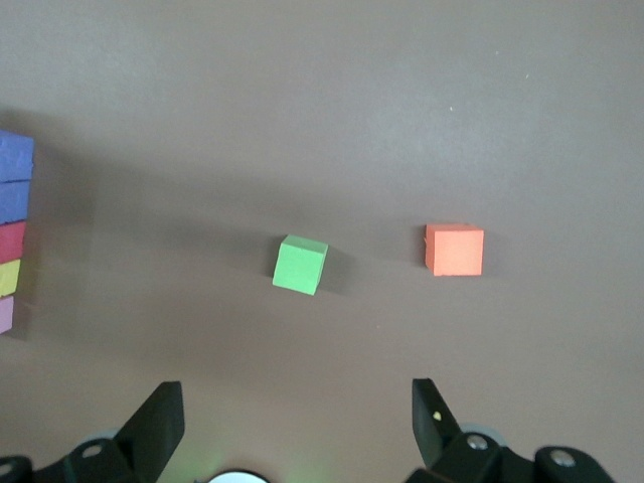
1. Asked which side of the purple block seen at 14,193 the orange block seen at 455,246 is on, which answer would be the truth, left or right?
right
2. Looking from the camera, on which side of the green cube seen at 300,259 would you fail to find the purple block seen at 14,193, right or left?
right
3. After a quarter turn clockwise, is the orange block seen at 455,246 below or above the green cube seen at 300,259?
below
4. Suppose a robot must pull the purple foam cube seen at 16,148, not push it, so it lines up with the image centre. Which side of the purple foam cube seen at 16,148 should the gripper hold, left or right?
right
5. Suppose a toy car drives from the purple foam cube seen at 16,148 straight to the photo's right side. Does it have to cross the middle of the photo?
yes
